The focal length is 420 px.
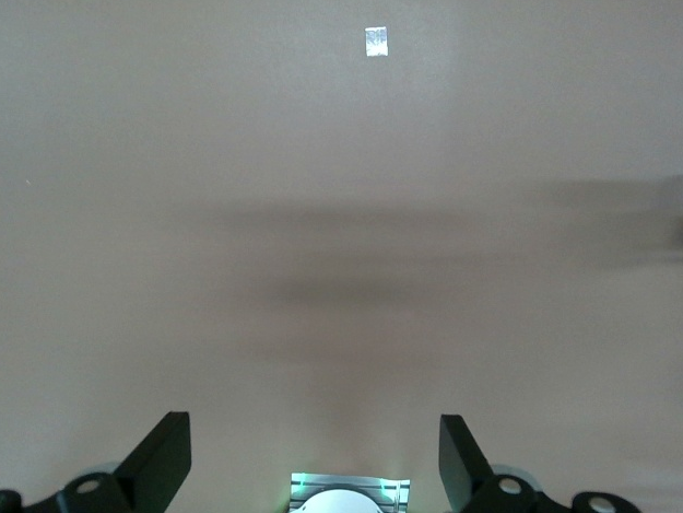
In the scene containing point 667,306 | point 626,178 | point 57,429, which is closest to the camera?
point 626,178

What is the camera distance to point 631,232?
0.551 m

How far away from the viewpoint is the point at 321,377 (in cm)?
63.2

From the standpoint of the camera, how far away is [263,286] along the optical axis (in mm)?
588

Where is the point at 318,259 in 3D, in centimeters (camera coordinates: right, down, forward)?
(-3.1, 0.5, 57.3)

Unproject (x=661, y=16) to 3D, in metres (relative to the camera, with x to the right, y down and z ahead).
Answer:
(0.358, -0.268, 0.474)

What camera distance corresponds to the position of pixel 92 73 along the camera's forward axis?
0.507m

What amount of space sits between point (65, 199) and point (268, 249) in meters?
0.274

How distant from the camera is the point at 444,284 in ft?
1.905

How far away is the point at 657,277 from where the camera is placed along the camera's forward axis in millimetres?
570

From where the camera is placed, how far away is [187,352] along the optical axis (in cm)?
62.4

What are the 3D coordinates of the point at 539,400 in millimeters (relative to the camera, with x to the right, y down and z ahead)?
(301, 220, 636)

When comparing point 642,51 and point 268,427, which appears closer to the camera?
point 642,51

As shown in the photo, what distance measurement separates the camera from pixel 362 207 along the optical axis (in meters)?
0.550

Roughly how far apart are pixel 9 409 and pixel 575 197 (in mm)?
894

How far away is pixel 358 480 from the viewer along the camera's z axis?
2.277 ft

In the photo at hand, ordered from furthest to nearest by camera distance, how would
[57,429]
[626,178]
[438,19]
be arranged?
[57,429], [626,178], [438,19]

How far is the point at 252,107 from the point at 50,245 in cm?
34.0

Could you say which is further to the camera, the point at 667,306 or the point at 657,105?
the point at 667,306

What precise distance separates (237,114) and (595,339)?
22.73 inches

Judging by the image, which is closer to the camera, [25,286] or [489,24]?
[489,24]

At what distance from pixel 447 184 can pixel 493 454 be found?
443mm

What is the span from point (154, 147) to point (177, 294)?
201 mm
